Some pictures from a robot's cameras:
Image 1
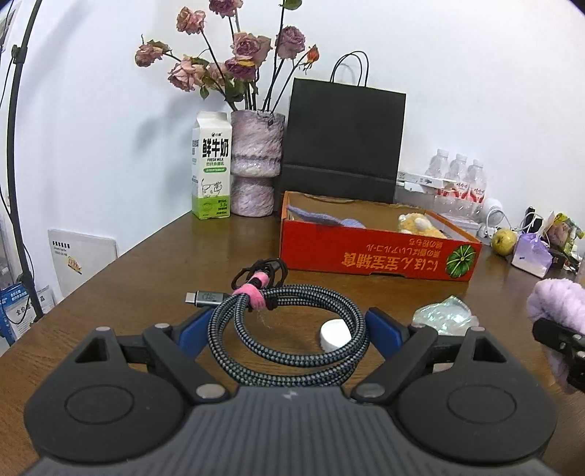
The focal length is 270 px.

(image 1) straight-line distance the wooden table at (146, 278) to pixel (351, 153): 0.473 m
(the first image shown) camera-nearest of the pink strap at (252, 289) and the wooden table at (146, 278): the pink strap
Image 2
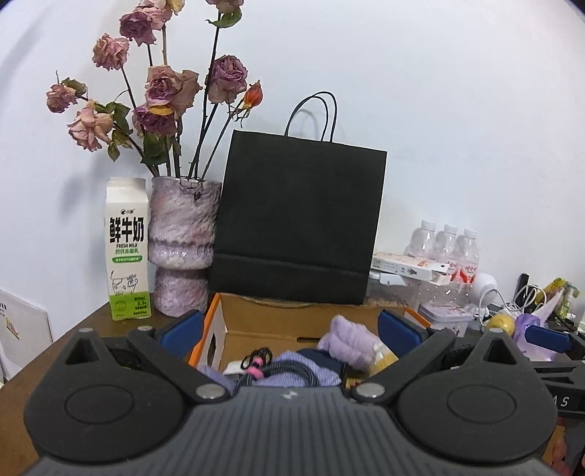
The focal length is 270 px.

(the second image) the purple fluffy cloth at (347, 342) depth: 0.330 m
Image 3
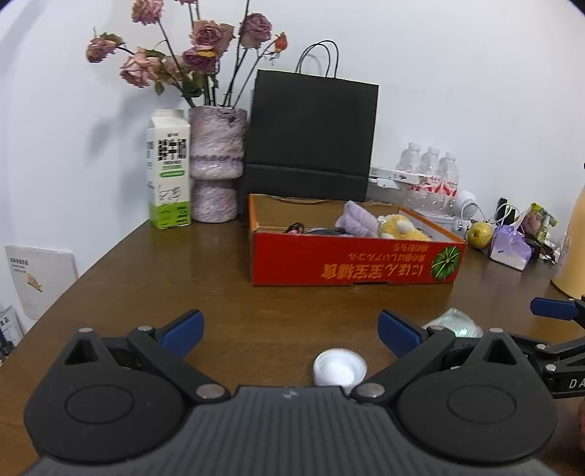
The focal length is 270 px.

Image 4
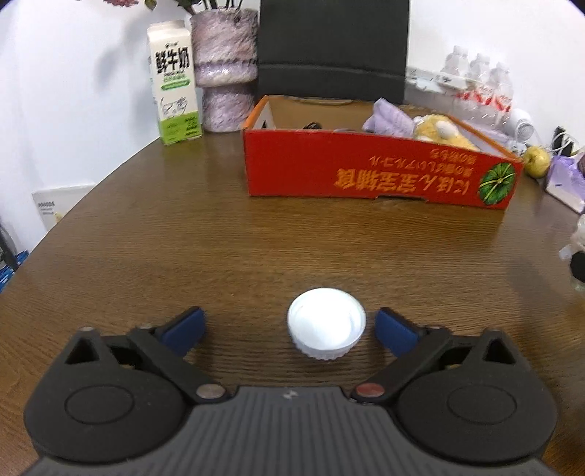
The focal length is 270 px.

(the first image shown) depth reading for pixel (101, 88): 0.631 m
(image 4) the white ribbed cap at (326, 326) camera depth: 0.138 m
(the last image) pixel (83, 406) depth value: 0.041 m
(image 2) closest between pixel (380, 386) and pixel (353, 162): pixel (380, 386)
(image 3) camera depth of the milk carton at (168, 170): 0.471 m
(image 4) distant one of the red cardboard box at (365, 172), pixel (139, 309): the red cardboard box at (365, 172)
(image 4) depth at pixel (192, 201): 0.275 m
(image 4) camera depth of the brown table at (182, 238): 0.225 m
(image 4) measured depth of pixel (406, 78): 0.392 m
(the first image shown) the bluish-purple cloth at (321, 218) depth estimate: 0.357 m
